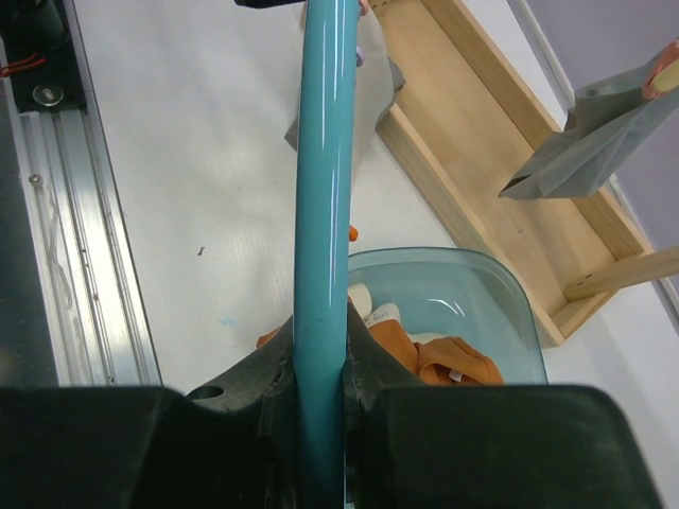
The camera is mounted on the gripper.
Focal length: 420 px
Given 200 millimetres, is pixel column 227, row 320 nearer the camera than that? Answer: no
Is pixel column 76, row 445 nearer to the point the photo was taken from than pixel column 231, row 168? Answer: yes
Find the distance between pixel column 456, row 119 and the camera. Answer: 630 millimetres
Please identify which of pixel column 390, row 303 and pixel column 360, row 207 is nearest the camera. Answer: pixel column 390, row 303
